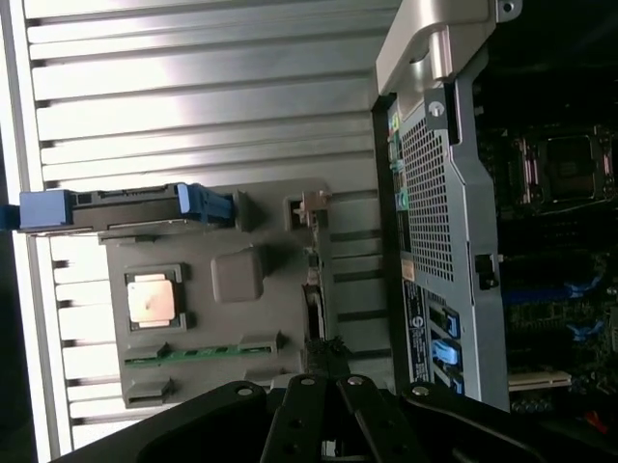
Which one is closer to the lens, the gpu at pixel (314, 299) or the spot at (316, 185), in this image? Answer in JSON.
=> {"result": "gpu at pixel (314, 299)"}
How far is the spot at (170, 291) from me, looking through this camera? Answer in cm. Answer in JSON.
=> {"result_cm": 35.2}
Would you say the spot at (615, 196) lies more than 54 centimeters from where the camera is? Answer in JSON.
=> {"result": false}
